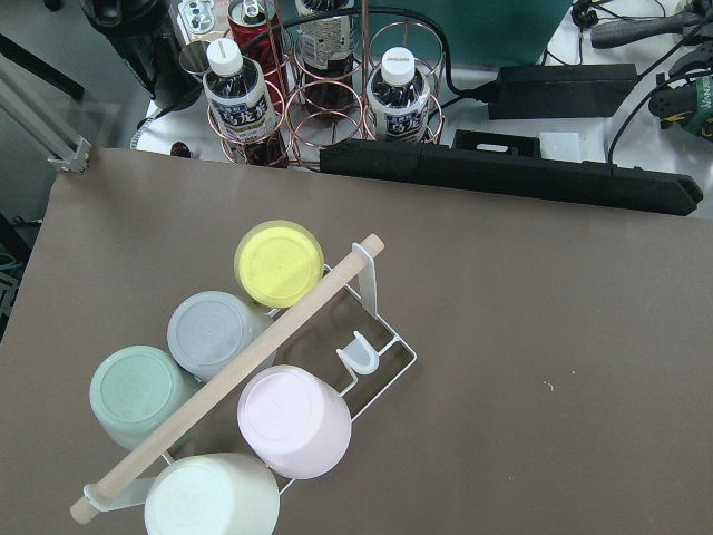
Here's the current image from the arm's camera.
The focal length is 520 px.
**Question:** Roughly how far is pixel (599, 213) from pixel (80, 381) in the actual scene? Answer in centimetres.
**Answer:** The distance is about 54.5 cm.

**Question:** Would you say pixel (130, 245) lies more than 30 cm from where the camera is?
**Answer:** yes

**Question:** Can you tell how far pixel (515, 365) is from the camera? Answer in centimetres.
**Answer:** Pixel (515, 365) sits about 49.3 cm away.

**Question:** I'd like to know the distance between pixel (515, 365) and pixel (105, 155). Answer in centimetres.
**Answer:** About 48.7 cm apart.

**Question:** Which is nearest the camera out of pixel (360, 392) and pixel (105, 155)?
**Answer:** Pixel (360, 392).

